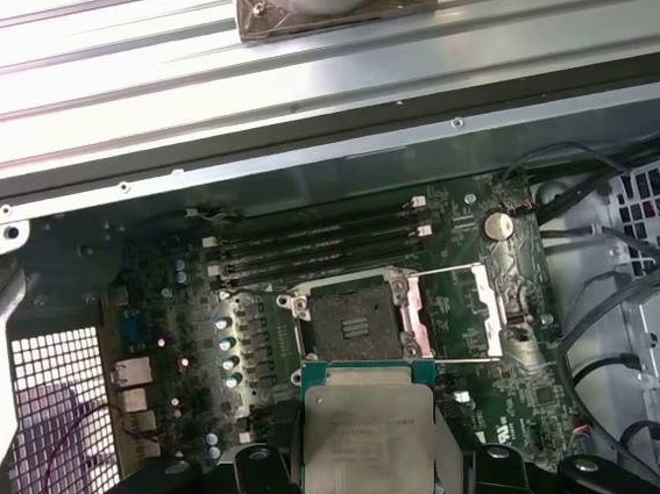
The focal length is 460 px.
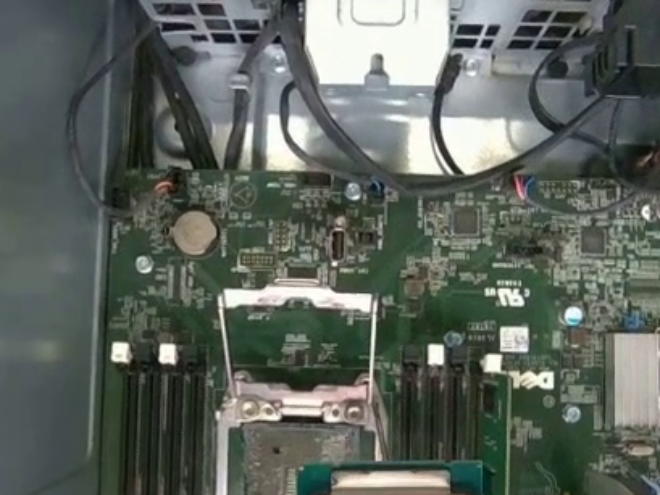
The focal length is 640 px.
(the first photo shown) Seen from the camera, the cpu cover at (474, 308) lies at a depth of 32.6 centimetres.
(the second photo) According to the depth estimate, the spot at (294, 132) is 31.5 centimetres from the camera.
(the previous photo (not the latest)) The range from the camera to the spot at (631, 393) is 33.1 centimetres.
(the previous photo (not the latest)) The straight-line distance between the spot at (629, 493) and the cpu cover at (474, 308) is 23.4 centimetres.
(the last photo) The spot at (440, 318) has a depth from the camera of 28.7 centimetres.
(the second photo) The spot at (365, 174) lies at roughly 29.6 centimetres from the camera.
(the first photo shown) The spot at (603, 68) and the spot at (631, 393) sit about 25.8 centimetres from each other.
